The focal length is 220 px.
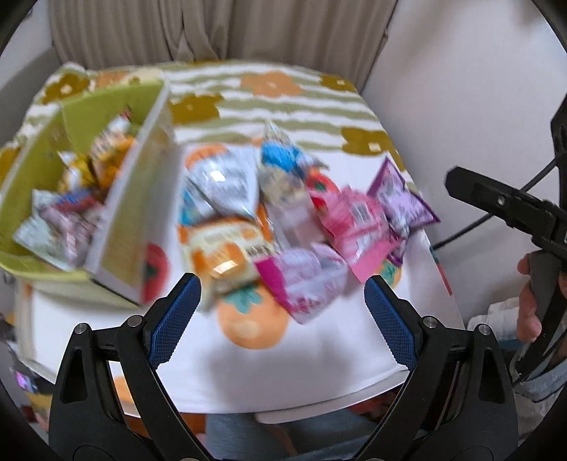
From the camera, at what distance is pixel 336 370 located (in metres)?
0.217

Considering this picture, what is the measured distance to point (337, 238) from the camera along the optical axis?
239 millimetres

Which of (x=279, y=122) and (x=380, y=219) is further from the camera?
(x=279, y=122)

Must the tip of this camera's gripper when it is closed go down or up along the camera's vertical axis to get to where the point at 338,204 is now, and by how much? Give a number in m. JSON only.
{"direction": "up", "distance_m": 0.050}

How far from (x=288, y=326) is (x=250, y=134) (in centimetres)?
59.2

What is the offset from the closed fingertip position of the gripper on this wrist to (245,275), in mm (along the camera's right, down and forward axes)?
(-40, 27, 97)

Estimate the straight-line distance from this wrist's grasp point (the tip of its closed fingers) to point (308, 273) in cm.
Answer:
10.4

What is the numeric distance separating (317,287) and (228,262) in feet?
0.331

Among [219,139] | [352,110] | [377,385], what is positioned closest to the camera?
[377,385]

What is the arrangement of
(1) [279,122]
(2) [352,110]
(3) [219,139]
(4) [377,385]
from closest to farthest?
1. (4) [377,385]
2. (3) [219,139]
3. (1) [279,122]
4. (2) [352,110]

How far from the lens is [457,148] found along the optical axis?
0.599m

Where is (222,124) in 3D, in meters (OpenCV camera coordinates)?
(-0.204, -0.316, 0.671)

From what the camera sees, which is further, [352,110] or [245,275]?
[352,110]

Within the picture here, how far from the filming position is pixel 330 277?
234 millimetres

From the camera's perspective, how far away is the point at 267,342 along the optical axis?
22.7 centimetres

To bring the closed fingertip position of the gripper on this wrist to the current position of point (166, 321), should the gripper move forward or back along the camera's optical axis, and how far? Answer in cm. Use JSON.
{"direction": "back", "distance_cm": 5.8}

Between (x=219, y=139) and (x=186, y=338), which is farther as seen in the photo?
(x=219, y=139)

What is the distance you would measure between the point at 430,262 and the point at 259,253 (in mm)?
245

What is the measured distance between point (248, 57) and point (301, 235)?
1255 mm

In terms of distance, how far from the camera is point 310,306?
0.791 feet

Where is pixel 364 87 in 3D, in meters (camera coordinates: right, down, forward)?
(0.529, -0.853, 1.175)

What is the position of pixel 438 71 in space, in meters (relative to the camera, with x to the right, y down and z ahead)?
(0.663, -0.624, 0.592)

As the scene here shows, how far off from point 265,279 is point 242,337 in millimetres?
78

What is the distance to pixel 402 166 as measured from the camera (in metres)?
0.711

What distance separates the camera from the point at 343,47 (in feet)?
3.298

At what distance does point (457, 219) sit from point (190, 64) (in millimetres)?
1427

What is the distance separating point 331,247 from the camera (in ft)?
0.798
